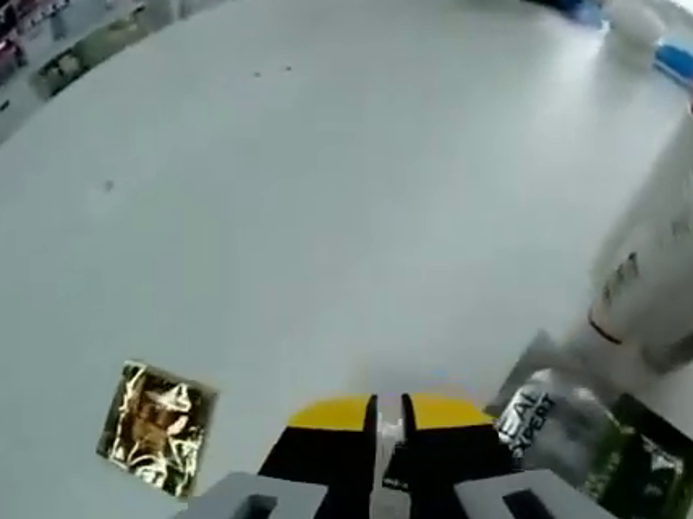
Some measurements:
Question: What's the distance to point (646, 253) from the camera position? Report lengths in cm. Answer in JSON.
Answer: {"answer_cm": 9.0}

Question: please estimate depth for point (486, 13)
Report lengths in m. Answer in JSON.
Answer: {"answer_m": 0.494}

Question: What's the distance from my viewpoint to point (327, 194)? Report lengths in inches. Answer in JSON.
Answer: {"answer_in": 9.0}

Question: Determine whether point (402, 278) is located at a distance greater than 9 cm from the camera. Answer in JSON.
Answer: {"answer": true}

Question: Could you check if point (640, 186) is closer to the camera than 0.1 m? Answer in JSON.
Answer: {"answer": false}

